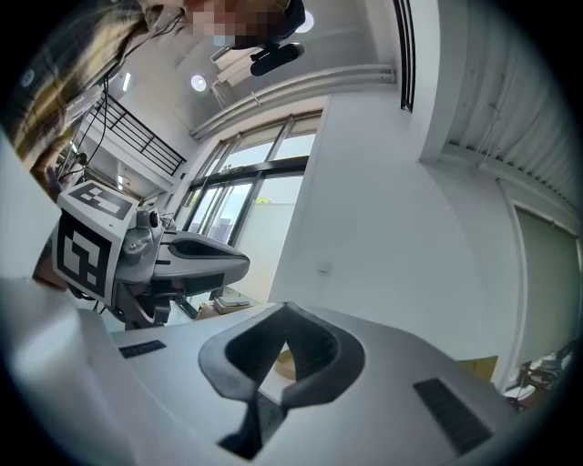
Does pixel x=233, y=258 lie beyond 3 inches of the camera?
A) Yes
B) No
A) Yes
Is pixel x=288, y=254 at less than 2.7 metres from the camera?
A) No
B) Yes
B) Yes
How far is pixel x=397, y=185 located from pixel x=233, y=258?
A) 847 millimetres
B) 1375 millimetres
B) 1375 millimetres
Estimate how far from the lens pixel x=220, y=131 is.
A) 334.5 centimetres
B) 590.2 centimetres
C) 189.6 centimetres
A) 334.5 centimetres
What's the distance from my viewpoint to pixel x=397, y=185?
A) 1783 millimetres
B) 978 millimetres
B) 978 millimetres
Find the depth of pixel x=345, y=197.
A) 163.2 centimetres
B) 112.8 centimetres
B) 112.8 centimetres
